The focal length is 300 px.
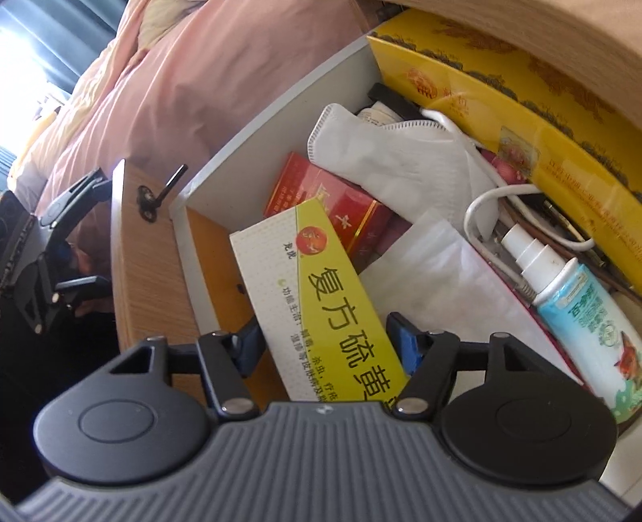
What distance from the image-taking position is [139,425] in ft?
0.14

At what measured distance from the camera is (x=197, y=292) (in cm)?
17.4

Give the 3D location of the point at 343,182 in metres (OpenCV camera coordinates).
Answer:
(0.012, -0.045, 0.196)

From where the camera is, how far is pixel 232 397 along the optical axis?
59 millimetres

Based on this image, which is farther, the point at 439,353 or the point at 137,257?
the point at 137,257

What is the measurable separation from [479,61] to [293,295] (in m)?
0.16

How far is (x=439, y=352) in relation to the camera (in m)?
0.08

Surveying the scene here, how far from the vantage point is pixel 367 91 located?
0.21 m

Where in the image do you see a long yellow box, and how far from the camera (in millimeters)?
(521, 100), 109 millimeters

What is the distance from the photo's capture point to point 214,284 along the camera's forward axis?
18.1 centimetres

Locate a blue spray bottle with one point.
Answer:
(581,304)

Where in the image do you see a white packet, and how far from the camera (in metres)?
[441,273], 0.165 metres

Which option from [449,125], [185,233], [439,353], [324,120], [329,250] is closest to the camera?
[439,353]

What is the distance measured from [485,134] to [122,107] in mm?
384

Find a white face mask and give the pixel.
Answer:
[381, 160]

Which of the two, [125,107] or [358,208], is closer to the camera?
[358,208]

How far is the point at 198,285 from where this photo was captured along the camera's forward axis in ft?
0.58

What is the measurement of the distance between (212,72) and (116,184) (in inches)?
6.57

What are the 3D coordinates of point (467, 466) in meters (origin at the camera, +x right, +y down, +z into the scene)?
(0.026, 0.039, 0.039)

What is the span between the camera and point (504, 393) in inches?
2.19

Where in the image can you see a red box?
(321, 197)
